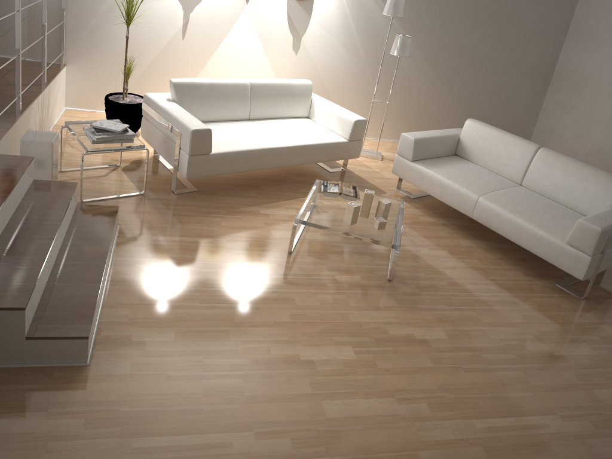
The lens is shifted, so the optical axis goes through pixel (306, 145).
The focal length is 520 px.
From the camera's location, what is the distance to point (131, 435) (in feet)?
6.67

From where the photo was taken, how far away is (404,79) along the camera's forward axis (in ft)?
19.6

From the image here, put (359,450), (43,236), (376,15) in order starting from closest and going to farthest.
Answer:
(359,450) < (43,236) < (376,15)

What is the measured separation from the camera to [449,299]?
10.9 ft

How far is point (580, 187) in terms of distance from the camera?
13.2 ft

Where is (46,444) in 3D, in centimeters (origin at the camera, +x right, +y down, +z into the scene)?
(-96, 111, 194)

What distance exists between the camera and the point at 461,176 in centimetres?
432

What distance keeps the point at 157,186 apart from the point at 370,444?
2520mm

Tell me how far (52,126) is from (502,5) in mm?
4878

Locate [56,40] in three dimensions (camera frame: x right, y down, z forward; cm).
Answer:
(-241, -102, 504)

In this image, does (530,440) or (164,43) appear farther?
(164,43)

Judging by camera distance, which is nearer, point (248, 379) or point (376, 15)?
point (248, 379)

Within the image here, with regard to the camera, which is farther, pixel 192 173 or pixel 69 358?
pixel 192 173

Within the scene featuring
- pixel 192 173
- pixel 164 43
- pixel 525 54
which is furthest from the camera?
pixel 525 54

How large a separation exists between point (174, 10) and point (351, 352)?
3.78 metres

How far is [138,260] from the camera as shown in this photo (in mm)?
3104

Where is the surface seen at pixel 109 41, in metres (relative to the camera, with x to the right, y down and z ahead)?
(-1.94, -1.03, 5.15)

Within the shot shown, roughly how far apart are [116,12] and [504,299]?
4.22 m

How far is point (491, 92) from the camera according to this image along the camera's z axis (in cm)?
629

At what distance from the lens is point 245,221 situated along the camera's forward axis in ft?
12.4

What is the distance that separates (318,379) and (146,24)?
390 centimetres

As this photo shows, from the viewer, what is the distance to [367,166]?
17.4 feet

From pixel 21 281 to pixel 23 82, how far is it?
262cm
